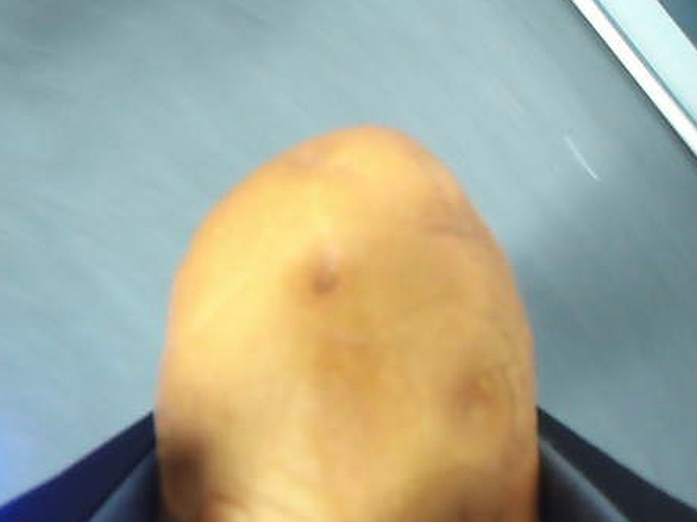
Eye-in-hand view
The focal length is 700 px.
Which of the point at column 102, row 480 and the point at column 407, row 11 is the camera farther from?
point at column 407, row 11
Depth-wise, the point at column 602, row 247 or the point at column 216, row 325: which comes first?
point at column 216, row 325
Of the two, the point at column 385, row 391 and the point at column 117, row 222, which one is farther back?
point at column 117, row 222
